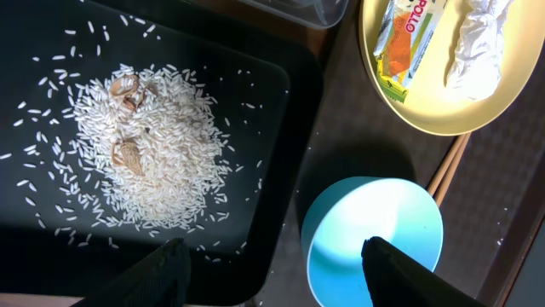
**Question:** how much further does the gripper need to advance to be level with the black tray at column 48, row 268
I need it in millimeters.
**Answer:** 57 mm

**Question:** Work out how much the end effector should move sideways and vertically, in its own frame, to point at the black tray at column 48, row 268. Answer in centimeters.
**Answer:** Left 14.7 cm; down 7.3 cm

